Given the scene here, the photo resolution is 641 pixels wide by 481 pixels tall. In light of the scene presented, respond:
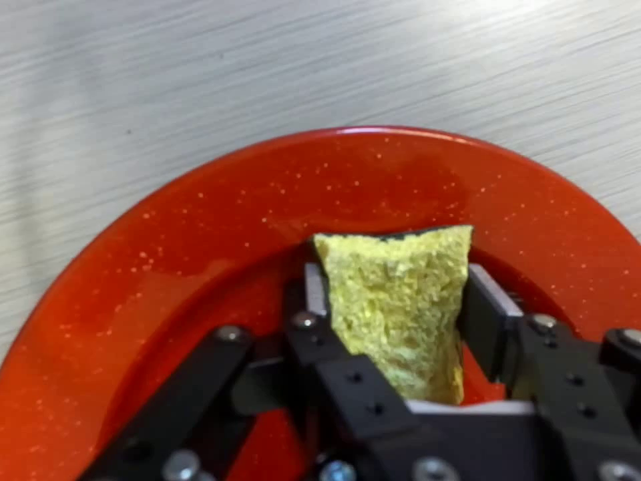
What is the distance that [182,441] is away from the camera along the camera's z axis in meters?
0.086

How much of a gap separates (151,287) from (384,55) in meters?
0.112

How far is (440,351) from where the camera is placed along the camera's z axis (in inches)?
6.13

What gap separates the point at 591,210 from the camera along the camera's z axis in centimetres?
16.1

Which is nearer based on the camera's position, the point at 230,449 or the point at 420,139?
the point at 230,449

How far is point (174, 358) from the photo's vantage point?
0.539 feet

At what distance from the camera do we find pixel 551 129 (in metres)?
0.186

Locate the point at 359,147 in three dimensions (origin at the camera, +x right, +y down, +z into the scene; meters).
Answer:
(0.012, -0.028, 0.148)

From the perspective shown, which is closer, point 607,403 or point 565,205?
point 607,403

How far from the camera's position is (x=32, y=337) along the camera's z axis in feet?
0.466

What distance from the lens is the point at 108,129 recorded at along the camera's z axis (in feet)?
0.529

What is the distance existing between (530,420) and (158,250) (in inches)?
4.23

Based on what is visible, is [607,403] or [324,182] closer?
[607,403]

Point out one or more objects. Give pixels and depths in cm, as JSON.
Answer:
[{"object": "sponge", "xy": [402, 320], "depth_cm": 15.4}, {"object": "red plate", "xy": [232, 214], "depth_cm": 14.9}]

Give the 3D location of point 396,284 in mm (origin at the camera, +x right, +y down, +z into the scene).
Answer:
(23, 14, 153)

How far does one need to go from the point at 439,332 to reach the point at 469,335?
0.43 inches

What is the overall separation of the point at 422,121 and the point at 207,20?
82 mm

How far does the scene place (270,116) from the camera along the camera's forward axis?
169 mm
